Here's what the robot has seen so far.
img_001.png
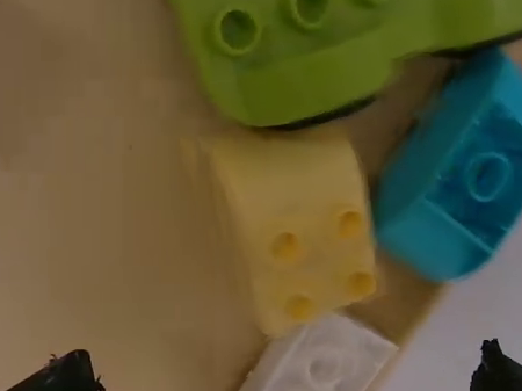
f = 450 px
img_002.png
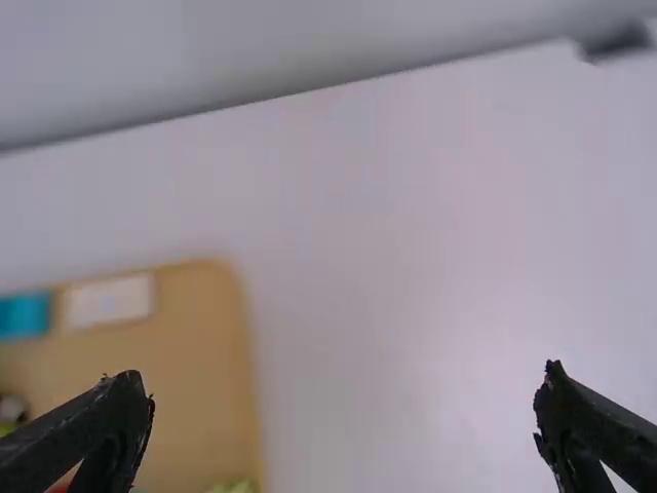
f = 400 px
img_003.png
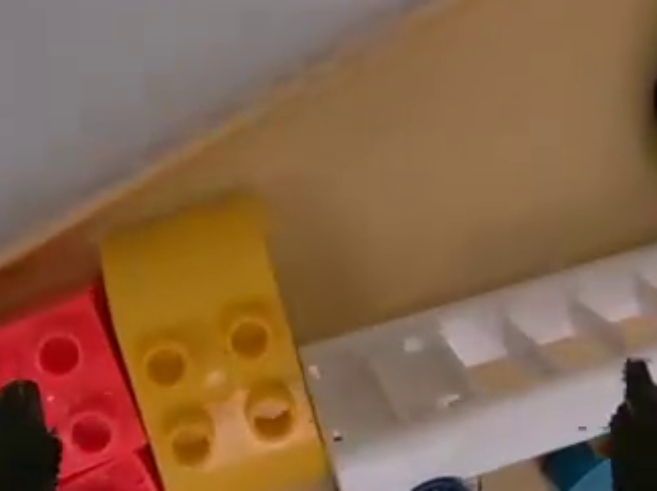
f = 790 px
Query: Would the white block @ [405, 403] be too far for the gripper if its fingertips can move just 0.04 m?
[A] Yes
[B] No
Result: A
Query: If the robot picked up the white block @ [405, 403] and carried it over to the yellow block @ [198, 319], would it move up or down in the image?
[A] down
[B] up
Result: B
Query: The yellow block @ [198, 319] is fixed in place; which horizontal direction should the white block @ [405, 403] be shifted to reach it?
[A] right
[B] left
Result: B
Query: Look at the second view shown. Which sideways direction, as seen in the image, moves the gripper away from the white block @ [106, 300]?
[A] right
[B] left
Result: A
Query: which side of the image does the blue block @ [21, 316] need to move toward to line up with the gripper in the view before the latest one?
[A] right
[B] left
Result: A
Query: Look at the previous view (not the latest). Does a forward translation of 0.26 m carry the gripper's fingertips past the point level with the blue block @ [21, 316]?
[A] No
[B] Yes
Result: B
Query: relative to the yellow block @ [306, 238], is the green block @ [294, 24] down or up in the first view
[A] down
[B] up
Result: B
